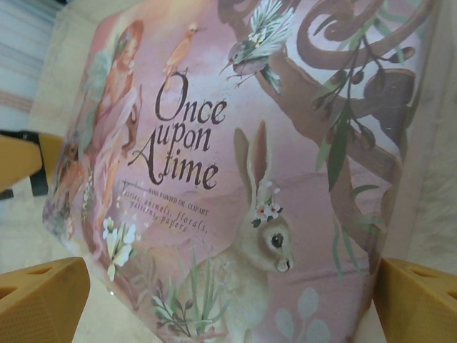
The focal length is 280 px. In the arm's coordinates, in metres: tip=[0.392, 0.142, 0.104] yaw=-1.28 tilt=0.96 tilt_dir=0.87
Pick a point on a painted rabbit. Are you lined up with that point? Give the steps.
Painted rabbit: pixel (260, 249)
Spot straight below the gripper: (239, 270)
Gap right in the picture ~ 0.009 m
Gap up in the picture ~ 0.007 m
Picture right, in the arm's axes = (cos(yaw), sin(yaw)) = (cos(-1.28), sin(-1.28)) = (0.287, -0.958)
Picture up, in the arm's axes = (-sin(yaw), cos(yaw)) = (0.958, 0.287)
Move = gap right * picture right + gap up * picture up = 0.009 * (0.287, -0.958) + 0.007 * (0.958, 0.287) = (0.009, -0.007) m
Goal = tip + move = (0.392, 0.142) + (0.009, -0.007) = (0.401, 0.135) m
Distance to move = sqrt(0.009**2 + (-0.007)**2) = 0.011 m
Lined up (within 0.02 m)? 0.011 < 0.02, so yes
